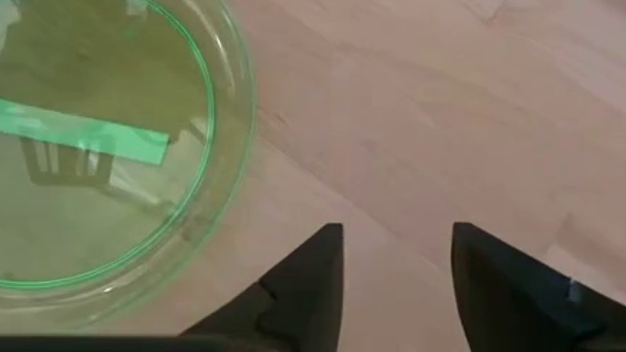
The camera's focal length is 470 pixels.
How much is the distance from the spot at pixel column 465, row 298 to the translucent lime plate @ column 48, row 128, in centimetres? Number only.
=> 16.6
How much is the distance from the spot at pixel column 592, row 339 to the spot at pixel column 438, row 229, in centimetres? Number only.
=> 11.4
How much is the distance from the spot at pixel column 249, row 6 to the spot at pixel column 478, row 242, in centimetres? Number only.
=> 14.2
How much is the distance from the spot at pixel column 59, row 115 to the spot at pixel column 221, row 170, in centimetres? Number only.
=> 6.7
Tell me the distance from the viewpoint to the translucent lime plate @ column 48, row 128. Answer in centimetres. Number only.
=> 18.4
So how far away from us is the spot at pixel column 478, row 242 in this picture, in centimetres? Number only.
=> 9.0
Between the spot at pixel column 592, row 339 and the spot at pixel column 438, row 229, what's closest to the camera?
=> spot at pixel column 592, row 339
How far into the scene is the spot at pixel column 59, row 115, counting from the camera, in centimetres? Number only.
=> 18.5
